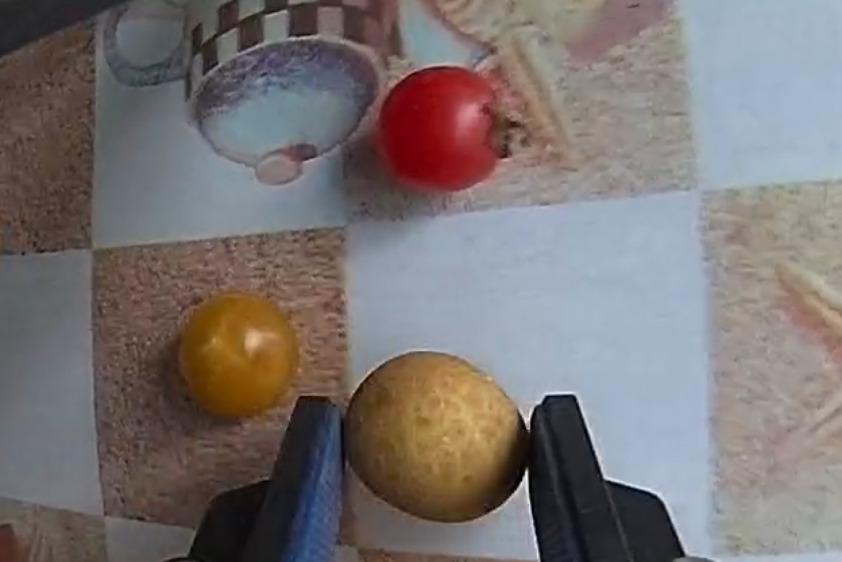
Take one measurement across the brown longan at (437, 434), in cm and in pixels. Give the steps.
Actual size ≈ 2.5 cm
Edges: (437, 353), (437, 523)
Size in pixels = 523 − 353 = 170 px
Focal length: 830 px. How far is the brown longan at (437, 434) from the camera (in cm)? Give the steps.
Distance from the camera = focal length × actual size / size in pixels = 830 × 2.5 / 170 = 12.2 cm
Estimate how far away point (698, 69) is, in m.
0.136
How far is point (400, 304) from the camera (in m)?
0.152
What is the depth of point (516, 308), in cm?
14.4
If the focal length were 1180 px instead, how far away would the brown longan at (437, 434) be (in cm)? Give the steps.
Distance from the camera = focal length × actual size / size in pixels = 1180 × 2.5 / 170 = 17.4 cm
